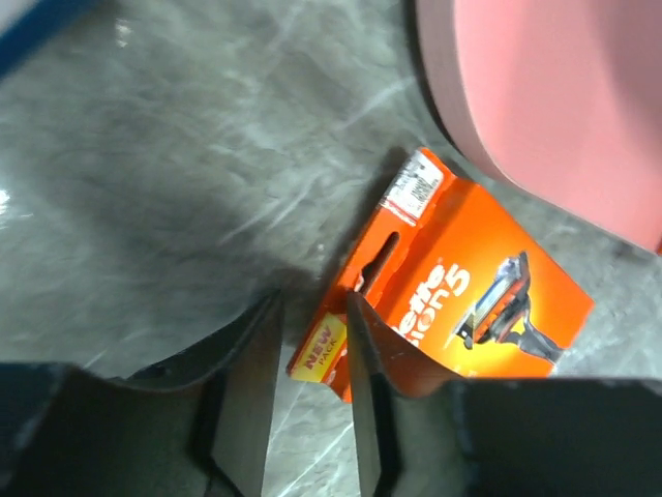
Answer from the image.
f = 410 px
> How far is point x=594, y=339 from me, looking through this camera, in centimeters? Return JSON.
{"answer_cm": 36.0}
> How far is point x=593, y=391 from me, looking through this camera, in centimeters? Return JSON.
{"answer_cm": 3.2}
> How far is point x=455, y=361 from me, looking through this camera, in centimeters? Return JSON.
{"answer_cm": 19.6}
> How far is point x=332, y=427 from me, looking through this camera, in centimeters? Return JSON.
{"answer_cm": 20.3}
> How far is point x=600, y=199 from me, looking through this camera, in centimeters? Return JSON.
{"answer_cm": 20.0}
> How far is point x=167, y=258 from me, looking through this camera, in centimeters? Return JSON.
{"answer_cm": 12.5}
